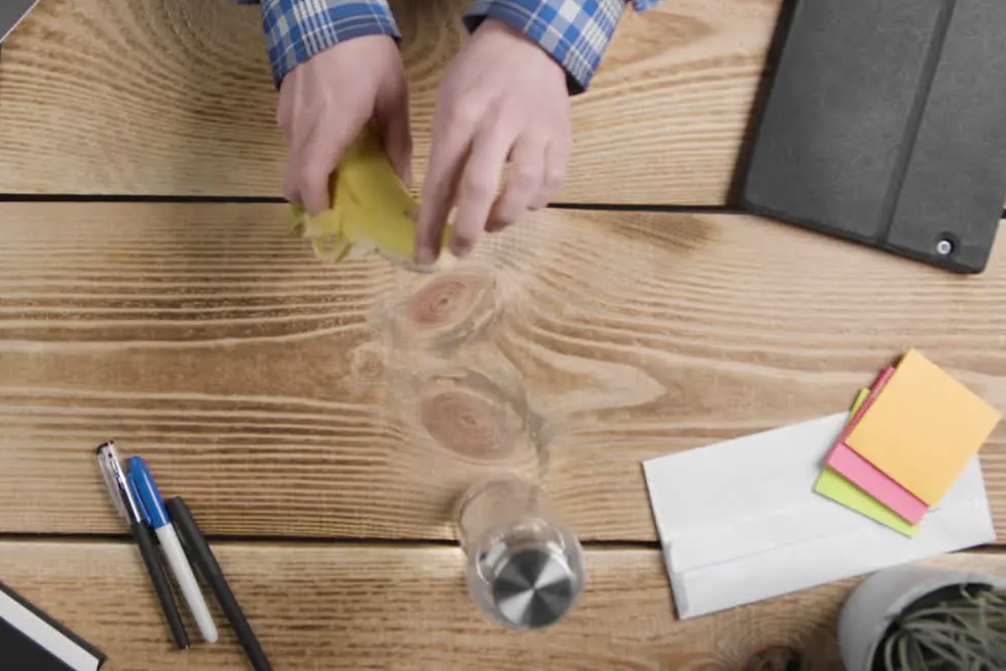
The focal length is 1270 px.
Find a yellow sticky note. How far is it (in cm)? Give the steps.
Position in the image: (923, 428)
Edges: (895, 480), (951, 377)
Size in the image = √((951 − 895)² + (480 − 377)²) = 117 px
Actual size ≈ 7.8 cm
Distance from the camera = focal length × actual size ÷ size in the image = 1270 × 7.8 ÷ 117 = 84.7 cm
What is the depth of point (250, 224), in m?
0.856
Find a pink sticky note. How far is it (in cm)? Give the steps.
Position in the image: (871, 472)
Edges: (854, 415), (914, 525)
Size in the image = √((914 − 854)² + (525 − 415)²) = 125 px
Actual size ≈ 8.2 cm
Distance from the camera = focal length × actual size ÷ size in the image = 1270 × 8.2 ÷ 125 = 83.3 cm
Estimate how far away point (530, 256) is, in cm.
85.1
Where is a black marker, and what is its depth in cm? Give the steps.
Position in the image: (141, 537)
Edges: (102, 443), (186, 648)
Size in the image = √((186 − 102)² + (648 − 443)²) = 222 px
Actual size ≈ 14.4 cm
Distance from the camera = focal length × actual size ÷ size in the image = 1270 × 14.4 ÷ 222 = 82.4 cm
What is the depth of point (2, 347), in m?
0.851
